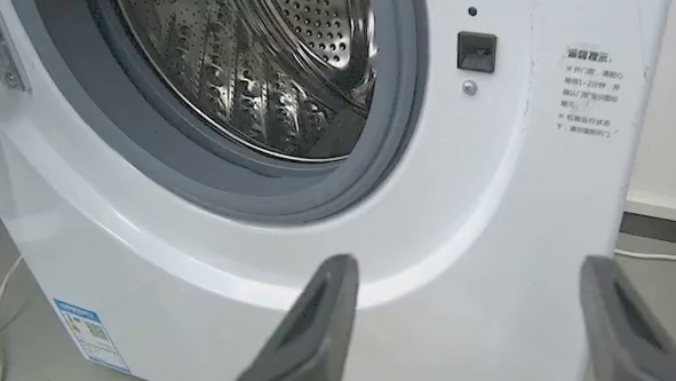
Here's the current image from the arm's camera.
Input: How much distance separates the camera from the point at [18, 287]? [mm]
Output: 982 millimetres.
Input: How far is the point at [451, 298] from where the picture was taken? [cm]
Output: 40.3 centimetres.
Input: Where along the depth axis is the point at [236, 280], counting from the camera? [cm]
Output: 54.3 centimetres.
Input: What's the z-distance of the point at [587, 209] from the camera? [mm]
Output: 313 millimetres.
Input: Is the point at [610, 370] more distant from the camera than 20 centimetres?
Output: No.
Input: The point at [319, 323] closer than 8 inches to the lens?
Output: Yes.
